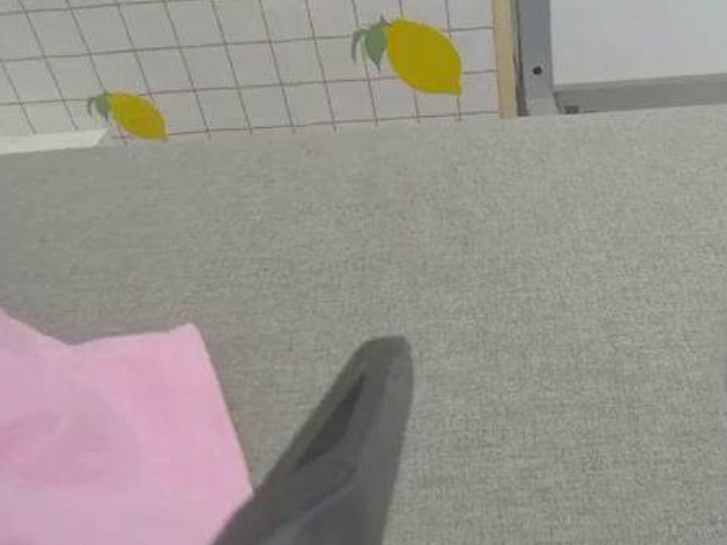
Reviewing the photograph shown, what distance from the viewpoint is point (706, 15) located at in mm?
1009

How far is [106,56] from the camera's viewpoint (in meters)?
0.958

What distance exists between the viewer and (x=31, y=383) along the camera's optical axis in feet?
0.785

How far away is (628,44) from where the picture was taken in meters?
1.049

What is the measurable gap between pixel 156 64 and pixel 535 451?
2.698 ft

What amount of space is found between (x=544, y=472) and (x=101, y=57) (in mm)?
856

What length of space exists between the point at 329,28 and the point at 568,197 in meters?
0.618

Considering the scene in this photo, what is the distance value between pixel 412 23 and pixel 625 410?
0.724m

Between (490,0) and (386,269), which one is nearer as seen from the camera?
(386,269)

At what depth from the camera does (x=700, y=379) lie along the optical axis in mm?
242

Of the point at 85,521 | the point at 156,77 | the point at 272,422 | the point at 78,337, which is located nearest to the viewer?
the point at 85,521

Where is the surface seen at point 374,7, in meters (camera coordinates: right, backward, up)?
(0.016, -0.884, 0.285)

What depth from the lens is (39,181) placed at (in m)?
0.427

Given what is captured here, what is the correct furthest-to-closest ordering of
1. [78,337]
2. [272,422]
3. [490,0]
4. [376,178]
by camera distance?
[490,0]
[376,178]
[78,337]
[272,422]

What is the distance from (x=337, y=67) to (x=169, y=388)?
73.0 cm

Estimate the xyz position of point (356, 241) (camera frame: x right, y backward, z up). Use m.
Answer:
(-0.001, -0.337, 0.012)

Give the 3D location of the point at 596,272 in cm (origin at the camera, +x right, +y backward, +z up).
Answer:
(8.9, -29.6, 0.0)

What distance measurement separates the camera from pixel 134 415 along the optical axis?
9.36 inches

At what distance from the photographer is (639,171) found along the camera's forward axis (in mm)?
361

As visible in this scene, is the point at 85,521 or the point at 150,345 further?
the point at 150,345

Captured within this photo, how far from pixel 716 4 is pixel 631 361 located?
92.1 cm

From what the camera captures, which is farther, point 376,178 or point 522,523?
point 376,178

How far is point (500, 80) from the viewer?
36.07 inches
